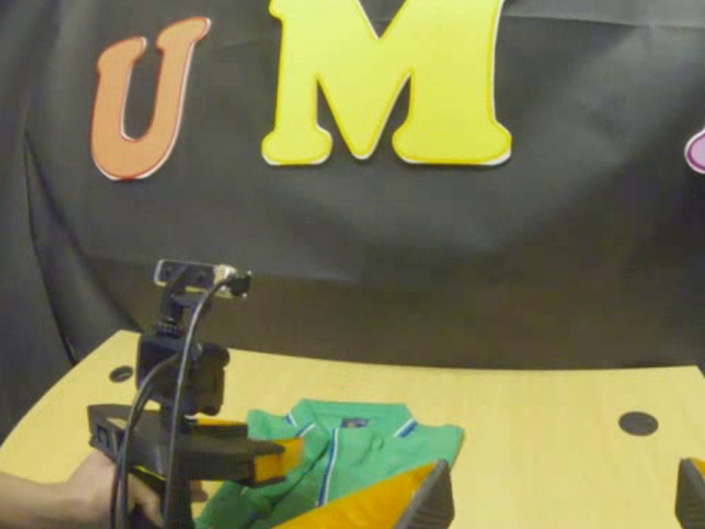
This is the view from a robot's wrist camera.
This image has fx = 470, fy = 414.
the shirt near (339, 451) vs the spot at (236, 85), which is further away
spot at (236, 85)
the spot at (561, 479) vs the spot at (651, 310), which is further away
spot at (651, 310)
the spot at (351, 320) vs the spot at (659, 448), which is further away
spot at (351, 320)
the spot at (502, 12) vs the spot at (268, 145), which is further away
spot at (268, 145)
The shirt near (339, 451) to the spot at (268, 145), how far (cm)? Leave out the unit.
44.6
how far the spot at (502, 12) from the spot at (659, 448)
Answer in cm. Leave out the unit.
63.6
